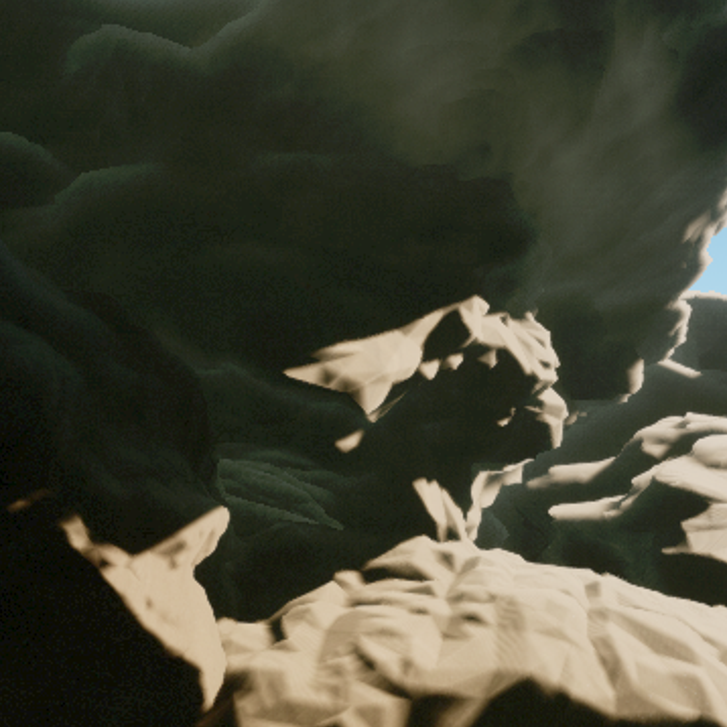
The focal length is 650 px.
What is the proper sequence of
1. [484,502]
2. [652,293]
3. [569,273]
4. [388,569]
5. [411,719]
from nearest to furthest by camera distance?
1. [411,719]
2. [388,569]
3. [484,502]
4. [569,273]
5. [652,293]

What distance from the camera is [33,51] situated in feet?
89.5

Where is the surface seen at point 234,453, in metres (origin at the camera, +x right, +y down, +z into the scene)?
(-2.96, 2.09, 16.35)

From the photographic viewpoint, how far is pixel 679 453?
27.9 metres

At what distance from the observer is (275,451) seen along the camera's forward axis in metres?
16.2

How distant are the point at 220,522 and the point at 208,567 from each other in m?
1.77

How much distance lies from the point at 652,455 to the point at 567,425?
17.4 feet

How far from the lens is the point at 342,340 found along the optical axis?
1292cm

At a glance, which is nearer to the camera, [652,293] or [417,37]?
[417,37]

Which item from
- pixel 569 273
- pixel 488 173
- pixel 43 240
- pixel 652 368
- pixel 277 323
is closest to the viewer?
pixel 277 323

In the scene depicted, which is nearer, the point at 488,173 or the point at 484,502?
the point at 488,173

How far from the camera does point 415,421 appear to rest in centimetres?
1671

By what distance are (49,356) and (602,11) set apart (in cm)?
1885

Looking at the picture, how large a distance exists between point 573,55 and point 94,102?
53.8 ft

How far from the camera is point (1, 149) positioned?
1844cm

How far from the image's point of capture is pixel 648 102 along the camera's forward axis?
2231 centimetres

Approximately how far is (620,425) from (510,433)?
2661 centimetres

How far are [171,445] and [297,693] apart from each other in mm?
5268

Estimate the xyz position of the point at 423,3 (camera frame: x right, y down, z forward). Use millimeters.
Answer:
(1884, -11279, 19392)

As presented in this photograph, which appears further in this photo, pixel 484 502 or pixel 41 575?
pixel 484 502

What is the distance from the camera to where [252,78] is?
20.8 meters

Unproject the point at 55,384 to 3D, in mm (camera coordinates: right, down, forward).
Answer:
(-4502, 265, 10524)

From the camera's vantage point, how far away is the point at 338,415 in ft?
47.5
